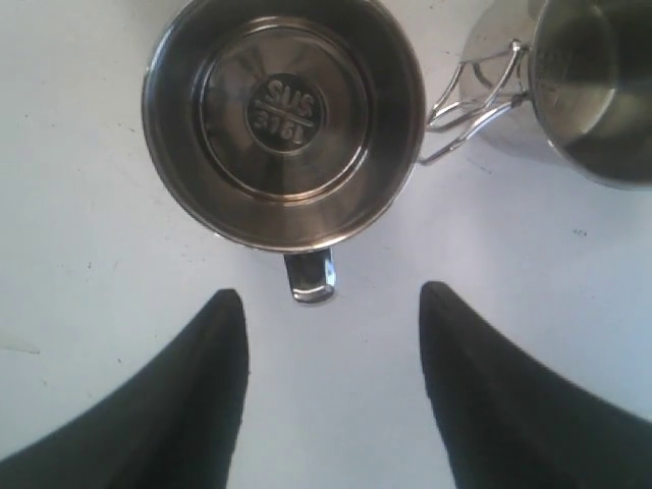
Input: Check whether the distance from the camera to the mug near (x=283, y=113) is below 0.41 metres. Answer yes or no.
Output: yes
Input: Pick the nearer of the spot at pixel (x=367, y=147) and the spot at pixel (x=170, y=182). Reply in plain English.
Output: Comparing how far the spot at pixel (x=367, y=147) and the spot at pixel (x=170, y=182) are from the camera, the nearer is the spot at pixel (x=170, y=182).
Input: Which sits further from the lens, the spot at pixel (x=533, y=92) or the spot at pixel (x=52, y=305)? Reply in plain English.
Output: Comparing the spot at pixel (x=533, y=92) and the spot at pixel (x=52, y=305), the more distant object is the spot at pixel (x=52, y=305).
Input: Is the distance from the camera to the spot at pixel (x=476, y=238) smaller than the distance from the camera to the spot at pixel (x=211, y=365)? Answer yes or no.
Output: no
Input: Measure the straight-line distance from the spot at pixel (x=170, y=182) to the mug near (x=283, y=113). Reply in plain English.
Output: Measured in 3D, the distance from the spot at pixel (x=170, y=182) to the mug near (x=283, y=113) is 0.090 metres.
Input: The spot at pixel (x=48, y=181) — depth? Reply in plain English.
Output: In camera coordinates, the spot at pixel (x=48, y=181) has a depth of 0.219 metres.
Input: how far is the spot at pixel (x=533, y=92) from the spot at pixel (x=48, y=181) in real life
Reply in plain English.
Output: From the spot at pixel (x=48, y=181) to the spot at pixel (x=533, y=92) it is 0.197 metres.
